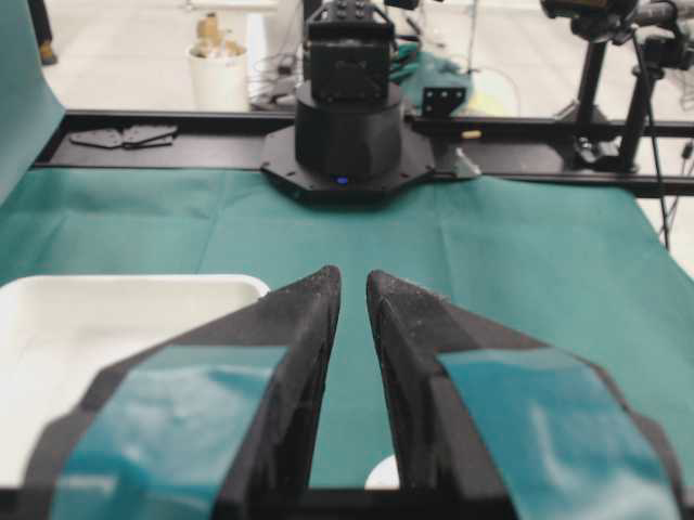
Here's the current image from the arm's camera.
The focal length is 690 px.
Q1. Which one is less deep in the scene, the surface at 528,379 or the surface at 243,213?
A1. the surface at 528,379

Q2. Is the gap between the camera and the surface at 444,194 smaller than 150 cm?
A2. yes

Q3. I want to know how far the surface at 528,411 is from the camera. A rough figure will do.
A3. 8 cm

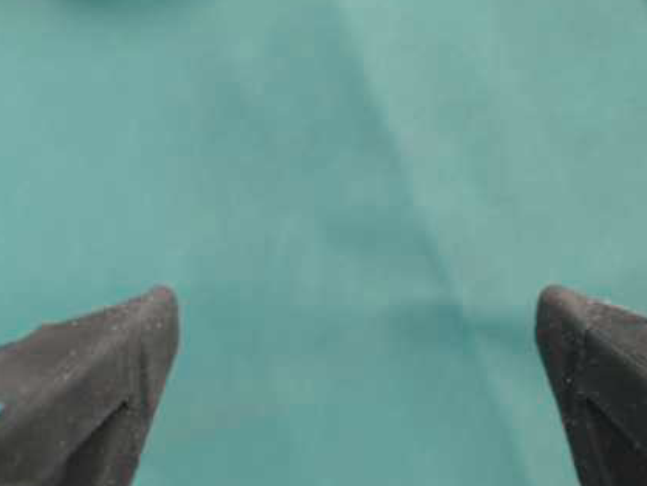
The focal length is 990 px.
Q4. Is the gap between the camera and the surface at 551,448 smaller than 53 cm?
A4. yes

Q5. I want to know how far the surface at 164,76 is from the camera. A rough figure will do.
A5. 27 cm

